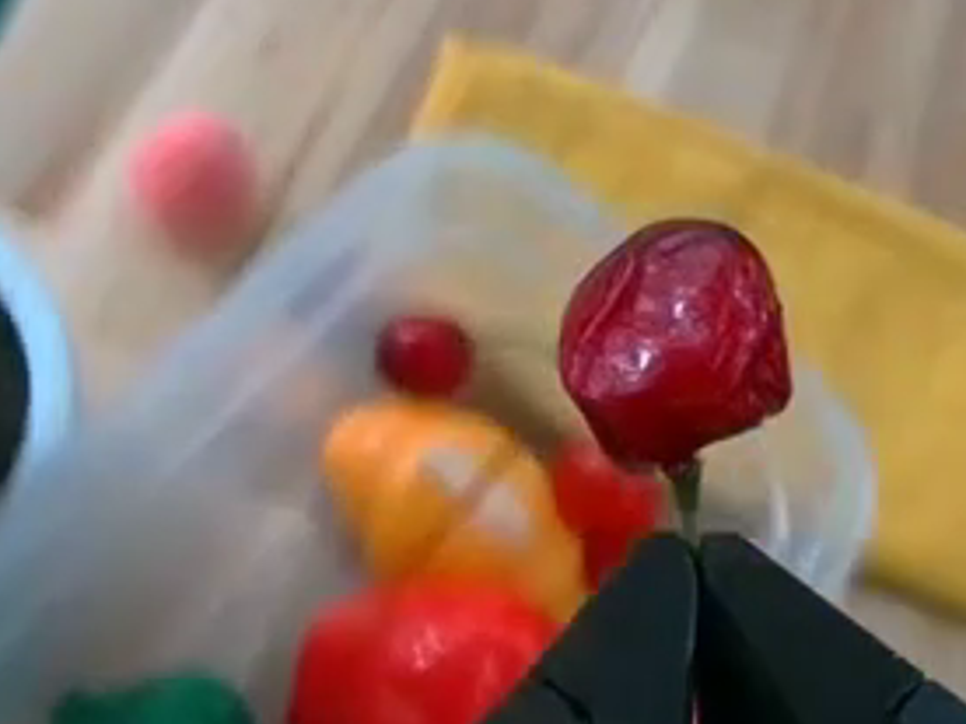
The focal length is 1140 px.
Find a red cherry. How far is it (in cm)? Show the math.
Position in the image: (425, 355)
Endpoints: (376, 356), (470, 356)
Size in the image = 470 - 376 = 94 px
True size ≈ 2.3 cm
Depth = focal length × true size / size in the image = 1140 × 2.3 / 94 = 27.9 cm
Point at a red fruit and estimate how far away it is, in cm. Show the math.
Position in the image: (673, 330)
Endpoints: (571, 397), (770, 288)
Size in the image = √((770 - 571)² + (397 - 288)²) = 227 px
True size ≈ 2.1 cm
Depth = focal length × true size / size in the image = 1140 × 2.1 / 227 = 10.5 cm
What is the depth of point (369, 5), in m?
0.34
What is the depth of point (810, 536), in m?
0.23
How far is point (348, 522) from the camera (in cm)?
27.9
